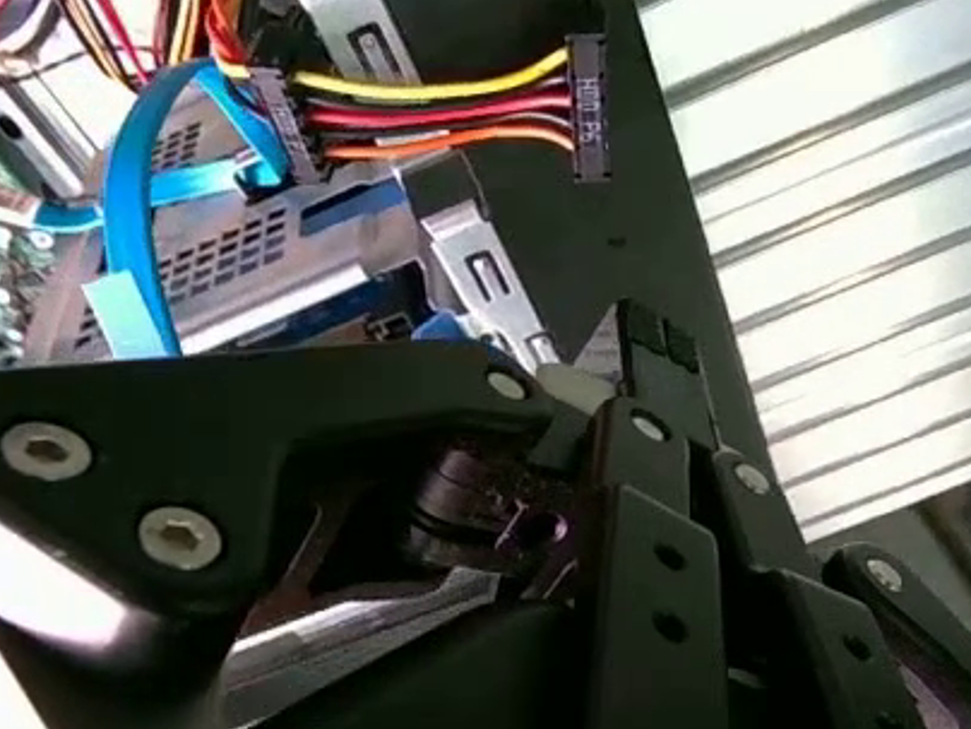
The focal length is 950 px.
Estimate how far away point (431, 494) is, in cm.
11.0
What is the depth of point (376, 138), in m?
0.158
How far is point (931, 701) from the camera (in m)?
0.111
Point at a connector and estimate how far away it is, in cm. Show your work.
Pixel: (587, 46)
Endpoints: (585, 34), (592, 180)
Apparent span = √((592 − 585)² + (180 − 34)²) = 146 px
Physical span ≈ 2.3 cm
Depth = focal length × physical span ÷ apparent span = 950 × 2.3 ÷ 146 = 15.0 cm
